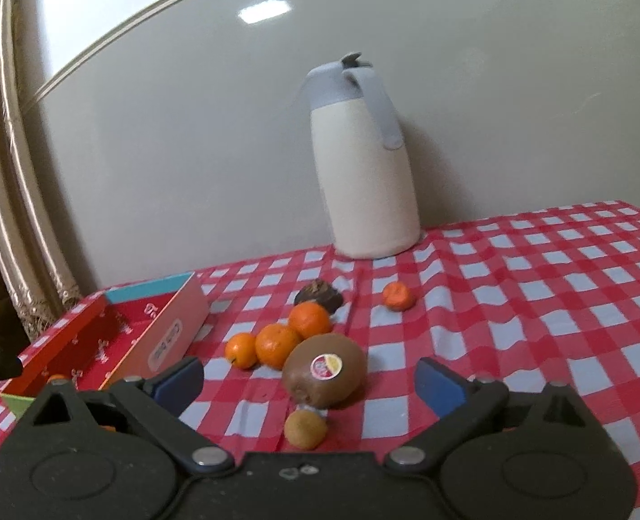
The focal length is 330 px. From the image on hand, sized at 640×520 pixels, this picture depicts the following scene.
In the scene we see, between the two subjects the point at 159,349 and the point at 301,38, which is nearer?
the point at 159,349

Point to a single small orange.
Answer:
(397, 296)

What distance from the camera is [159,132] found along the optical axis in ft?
1.759

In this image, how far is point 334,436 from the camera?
186mm

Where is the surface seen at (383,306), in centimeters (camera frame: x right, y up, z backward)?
(6.1, -4.4, -31.8)

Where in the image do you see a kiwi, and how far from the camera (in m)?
(325, 369), 0.198 m

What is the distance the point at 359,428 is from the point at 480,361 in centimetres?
9.5

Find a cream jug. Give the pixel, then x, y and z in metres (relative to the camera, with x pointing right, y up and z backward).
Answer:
(366, 178), at (0.055, 0.098, -0.391)

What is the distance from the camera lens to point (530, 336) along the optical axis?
0.694 feet

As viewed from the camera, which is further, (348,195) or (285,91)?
(285,91)

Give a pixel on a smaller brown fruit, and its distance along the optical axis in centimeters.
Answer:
(305, 430), 17.7 centimeters

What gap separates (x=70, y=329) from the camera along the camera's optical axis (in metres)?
0.321

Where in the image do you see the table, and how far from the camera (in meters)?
(543, 290), 0.263 meters

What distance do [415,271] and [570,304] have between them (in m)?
0.180

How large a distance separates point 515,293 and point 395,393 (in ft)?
0.507

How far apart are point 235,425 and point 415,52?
53.2cm

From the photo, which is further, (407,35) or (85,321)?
(407,35)

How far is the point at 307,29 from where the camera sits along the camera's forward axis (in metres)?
0.441

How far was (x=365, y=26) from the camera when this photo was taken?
42.6cm

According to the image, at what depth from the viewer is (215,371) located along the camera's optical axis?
28.0 cm

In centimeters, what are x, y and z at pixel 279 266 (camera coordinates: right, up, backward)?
(-5.9, -0.9, -49.0)

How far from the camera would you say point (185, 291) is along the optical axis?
345 mm
